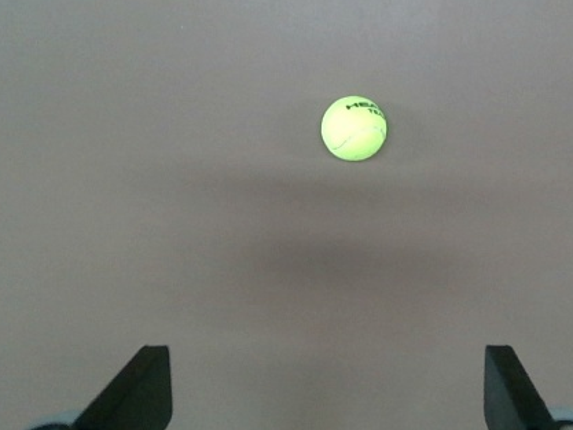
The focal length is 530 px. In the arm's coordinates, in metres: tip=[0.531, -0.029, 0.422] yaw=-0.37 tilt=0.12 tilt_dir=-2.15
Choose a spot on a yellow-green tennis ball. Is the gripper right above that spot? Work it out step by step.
Yellow-green tennis ball: pixel (353, 120)
Where the gripper would land: (361, 141)
Error right in the image ≈ -0.007 m
Error up in the image ≈ 0.020 m
Image right, in the arm's axes = (cos(yaw), sin(yaw)) = (cos(-0.37), sin(-0.37)) = (0.932, -0.362)
Image up, in the arm's axes = (-sin(yaw), cos(yaw)) = (0.362, 0.932)
Move = error right * image right + error up * image up = -0.007 * (0.932, -0.362) + 0.020 * (0.362, 0.932) = (0.001, 0.021) m
Target = tip + move = (0.531, -0.029) + (0.001, 0.021) = (0.532, -0.008) m
Length of the move = sqrt(0.001^2 + 0.021^2) = 0.021 m
Lined up (within 0.02 m)? 0.021 >= 0.02, so no
